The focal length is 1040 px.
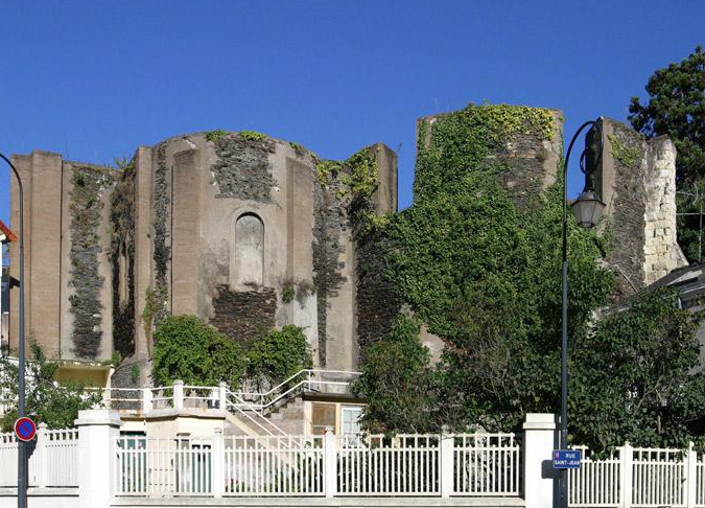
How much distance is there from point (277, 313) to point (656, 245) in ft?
42.5

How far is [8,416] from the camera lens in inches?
975

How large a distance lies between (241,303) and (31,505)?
15413 millimetres

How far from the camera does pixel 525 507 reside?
1630 centimetres

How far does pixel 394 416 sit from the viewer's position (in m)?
19.0

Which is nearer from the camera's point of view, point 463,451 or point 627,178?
point 463,451

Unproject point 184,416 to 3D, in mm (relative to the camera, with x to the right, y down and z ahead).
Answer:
(-4238, 4093, 26112)

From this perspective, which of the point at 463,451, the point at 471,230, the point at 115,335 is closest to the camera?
the point at 463,451

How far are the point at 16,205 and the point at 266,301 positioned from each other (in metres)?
10.8

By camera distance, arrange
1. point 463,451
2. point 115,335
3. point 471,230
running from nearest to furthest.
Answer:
point 463,451 → point 471,230 → point 115,335

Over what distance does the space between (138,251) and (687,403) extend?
2133 cm

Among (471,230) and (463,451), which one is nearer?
(463,451)

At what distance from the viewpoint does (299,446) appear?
17.9 m

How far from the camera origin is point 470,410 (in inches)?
741

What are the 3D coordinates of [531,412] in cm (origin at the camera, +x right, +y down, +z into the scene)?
(319, 282, 1851)

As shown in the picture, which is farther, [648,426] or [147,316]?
[147,316]

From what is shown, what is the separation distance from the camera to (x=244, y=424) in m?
26.7

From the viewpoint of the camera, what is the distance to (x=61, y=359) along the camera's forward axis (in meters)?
36.7

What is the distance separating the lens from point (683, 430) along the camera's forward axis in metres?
18.0

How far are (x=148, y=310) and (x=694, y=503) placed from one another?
2076 cm

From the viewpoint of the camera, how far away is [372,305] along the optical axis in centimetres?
3415

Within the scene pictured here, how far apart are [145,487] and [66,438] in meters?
1.70

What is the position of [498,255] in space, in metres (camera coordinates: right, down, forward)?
(4.35, 0.05, 30.86)
